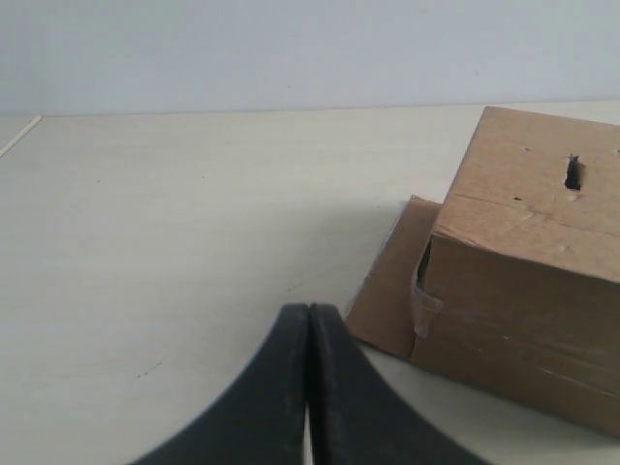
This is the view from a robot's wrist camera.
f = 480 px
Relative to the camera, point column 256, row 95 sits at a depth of 66 cm.
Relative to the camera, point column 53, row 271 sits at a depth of 41 cm.
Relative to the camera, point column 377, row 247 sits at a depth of 42 cm.
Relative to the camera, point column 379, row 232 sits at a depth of 44 cm.
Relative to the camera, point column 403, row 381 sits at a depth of 31 cm.
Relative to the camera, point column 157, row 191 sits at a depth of 51 cm.
